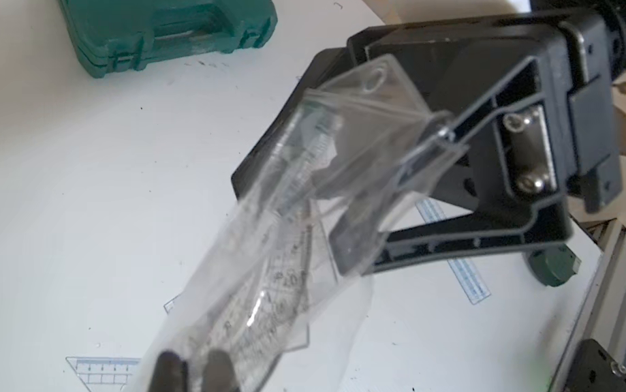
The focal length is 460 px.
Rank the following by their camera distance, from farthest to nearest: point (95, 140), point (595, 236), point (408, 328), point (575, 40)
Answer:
point (595, 236) > point (408, 328) > point (95, 140) > point (575, 40)

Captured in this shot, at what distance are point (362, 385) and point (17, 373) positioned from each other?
0.301m

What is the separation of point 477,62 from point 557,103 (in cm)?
2.7

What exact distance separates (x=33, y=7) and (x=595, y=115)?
1.635ft

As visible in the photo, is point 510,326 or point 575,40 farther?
point 510,326

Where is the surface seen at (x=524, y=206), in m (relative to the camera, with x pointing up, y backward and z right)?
(-0.001, -0.173, 0.065)

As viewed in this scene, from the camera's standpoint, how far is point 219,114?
503 mm

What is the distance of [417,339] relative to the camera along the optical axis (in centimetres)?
52.5

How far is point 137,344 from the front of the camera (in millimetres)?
376

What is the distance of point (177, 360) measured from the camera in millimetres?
90

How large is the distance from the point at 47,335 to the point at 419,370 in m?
0.351

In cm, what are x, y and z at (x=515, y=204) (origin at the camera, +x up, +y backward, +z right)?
(-0.1, -17.3, 6.2)

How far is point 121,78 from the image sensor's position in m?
0.453

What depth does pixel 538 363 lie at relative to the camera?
23.51 inches

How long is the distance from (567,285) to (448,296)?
0.188m

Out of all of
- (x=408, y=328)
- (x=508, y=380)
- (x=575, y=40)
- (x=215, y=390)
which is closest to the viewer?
(x=215, y=390)

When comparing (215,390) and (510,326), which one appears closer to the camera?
(215,390)

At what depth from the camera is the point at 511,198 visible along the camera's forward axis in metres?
0.172

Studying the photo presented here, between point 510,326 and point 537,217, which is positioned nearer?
point 537,217

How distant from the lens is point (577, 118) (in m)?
0.166

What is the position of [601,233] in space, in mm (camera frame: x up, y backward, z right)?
(-38, -786, 388)

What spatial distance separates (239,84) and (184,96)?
76 millimetres

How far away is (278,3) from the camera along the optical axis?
0.623 metres
